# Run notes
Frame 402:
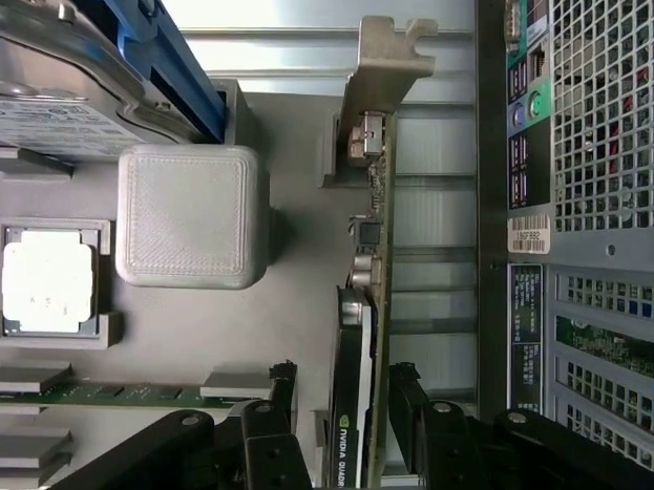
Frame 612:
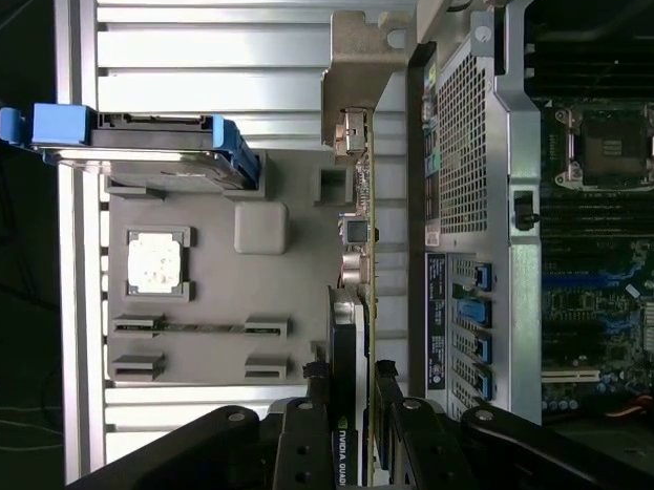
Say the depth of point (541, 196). 357 millimeters
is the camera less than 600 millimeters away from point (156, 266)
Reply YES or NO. YES
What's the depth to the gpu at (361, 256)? 159 millimeters
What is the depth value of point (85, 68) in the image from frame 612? 365 millimeters
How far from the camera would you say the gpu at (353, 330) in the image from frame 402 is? 146 millimeters
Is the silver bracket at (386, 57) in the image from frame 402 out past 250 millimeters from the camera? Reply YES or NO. NO
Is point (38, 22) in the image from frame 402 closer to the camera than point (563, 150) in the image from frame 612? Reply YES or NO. YES
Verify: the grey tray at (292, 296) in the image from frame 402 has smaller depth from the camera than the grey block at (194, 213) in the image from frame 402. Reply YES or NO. NO
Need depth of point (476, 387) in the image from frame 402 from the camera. 226 millimeters
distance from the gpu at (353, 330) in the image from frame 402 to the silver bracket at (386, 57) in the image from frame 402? 89 millimeters
